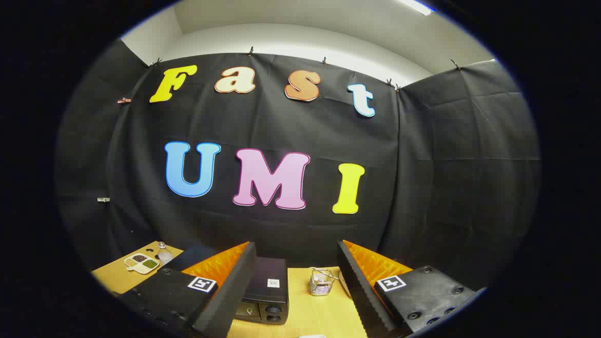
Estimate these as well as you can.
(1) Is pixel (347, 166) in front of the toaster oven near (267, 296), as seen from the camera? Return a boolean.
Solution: False
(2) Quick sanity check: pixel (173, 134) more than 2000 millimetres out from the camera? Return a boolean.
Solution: False
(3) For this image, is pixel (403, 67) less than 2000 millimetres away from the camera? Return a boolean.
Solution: True
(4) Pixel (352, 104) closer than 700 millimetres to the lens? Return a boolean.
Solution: False
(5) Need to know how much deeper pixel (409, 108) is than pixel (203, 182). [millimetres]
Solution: About 246 millimetres
